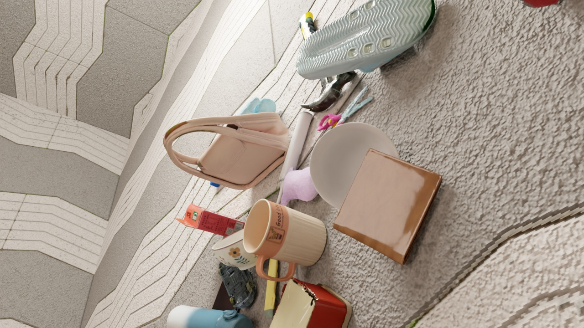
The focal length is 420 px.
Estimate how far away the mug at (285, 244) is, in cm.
64.4
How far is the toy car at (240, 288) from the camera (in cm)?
80.7
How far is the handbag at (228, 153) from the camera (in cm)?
84.6
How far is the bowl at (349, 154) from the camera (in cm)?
57.6
